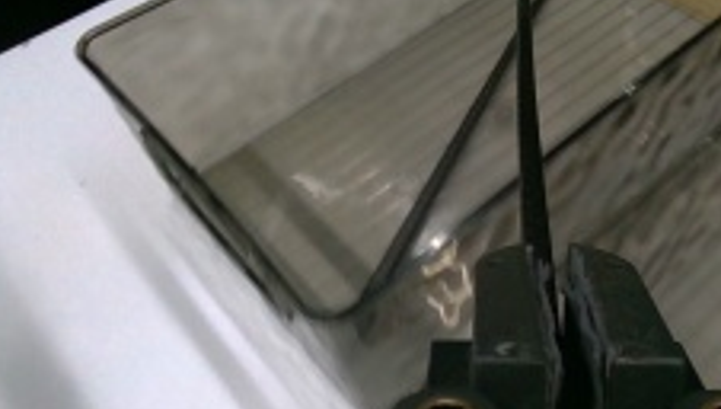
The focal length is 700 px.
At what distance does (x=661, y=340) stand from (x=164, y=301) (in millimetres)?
240

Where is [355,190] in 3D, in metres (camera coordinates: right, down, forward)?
(-0.001, -0.006, 0.299)

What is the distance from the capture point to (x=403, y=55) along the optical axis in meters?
0.343

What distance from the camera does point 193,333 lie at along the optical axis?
10.71 inches

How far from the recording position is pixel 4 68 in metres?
0.403

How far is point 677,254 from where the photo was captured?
0.241m

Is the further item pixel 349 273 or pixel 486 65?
pixel 486 65

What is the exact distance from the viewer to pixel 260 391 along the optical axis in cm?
25.0

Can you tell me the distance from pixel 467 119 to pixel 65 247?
17.9 centimetres

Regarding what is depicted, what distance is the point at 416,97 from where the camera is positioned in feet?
1.066

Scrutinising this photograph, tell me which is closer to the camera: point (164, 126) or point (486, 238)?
point (486, 238)

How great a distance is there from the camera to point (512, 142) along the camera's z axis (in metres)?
0.296

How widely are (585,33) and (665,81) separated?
0.436 feet

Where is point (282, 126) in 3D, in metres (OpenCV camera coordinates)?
(-0.034, -0.035, 0.331)

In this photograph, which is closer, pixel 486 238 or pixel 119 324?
pixel 486 238

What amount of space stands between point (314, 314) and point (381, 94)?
0.176 m

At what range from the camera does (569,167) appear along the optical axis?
0.195 m
